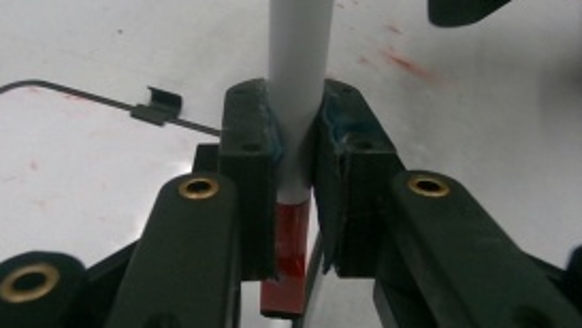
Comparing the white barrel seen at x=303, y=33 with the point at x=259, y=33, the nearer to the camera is the white barrel seen at x=303, y=33.
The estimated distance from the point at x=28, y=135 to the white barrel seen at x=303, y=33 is 15.4 cm.
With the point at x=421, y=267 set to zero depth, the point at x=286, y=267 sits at 4.3 cm.
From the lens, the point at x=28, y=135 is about 18.8 cm away.
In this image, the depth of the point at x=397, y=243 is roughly 7.2 cm.
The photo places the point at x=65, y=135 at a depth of 19.0 cm.
